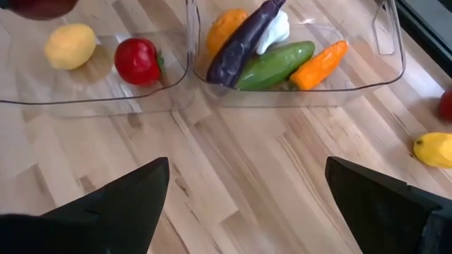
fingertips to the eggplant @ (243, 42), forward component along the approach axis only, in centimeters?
22.7cm
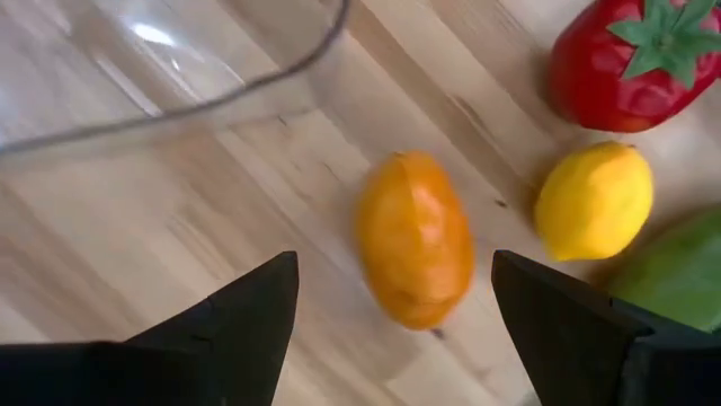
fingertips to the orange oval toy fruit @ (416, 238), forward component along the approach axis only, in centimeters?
5.4cm
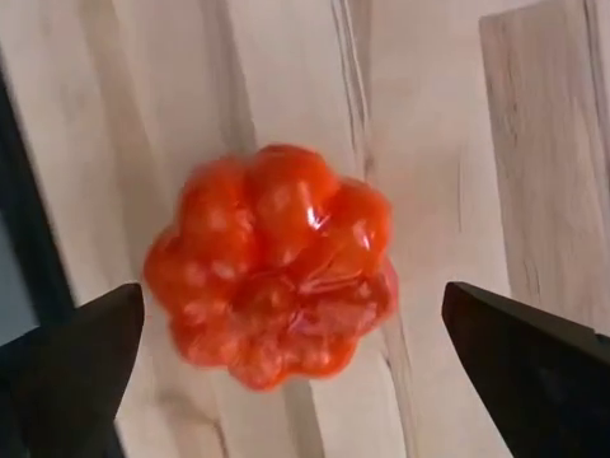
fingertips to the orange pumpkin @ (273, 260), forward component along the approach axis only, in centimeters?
1.0cm
